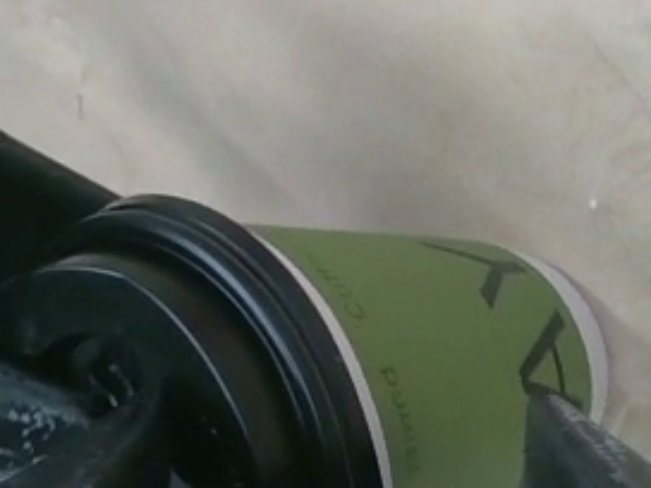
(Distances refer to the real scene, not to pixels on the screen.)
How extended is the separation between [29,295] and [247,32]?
161mm

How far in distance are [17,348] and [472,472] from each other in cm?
8.0

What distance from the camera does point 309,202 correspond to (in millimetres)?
282

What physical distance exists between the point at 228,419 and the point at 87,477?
28 millimetres

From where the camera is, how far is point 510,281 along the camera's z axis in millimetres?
204

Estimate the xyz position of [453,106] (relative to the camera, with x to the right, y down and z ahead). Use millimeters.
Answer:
(33, -35, 245)

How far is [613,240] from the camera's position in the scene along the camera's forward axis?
217 mm

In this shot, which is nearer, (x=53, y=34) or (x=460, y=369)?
(x=460, y=369)

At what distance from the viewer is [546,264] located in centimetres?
22.6

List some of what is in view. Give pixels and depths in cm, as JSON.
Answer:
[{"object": "cup", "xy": [472, 360], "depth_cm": 17.5}]

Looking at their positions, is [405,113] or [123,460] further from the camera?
[405,113]

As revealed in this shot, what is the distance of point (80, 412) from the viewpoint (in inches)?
5.89

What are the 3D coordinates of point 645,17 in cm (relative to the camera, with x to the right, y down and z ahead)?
(7.1, -5.0, 20.8)

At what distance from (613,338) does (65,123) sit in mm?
235

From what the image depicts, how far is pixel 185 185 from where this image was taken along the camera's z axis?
322 millimetres

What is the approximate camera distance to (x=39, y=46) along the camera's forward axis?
377 millimetres

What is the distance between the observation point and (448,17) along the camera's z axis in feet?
0.801

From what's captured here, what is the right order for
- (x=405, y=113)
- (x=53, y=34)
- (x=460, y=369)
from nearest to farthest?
(x=460, y=369) < (x=405, y=113) < (x=53, y=34)
